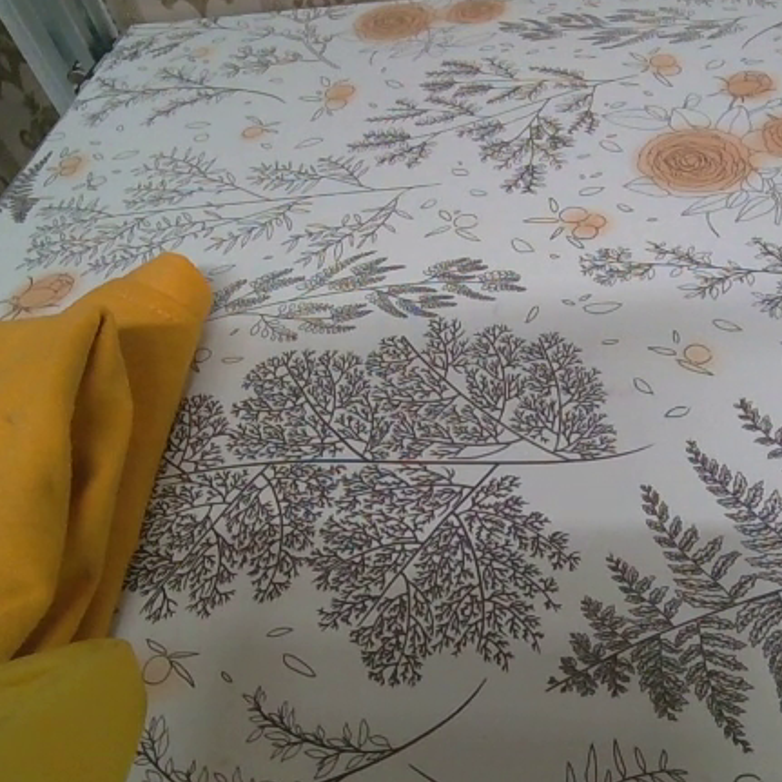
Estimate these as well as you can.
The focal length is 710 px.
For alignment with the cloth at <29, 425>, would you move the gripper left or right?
left

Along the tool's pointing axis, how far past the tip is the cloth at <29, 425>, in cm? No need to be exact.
~6 centimeters

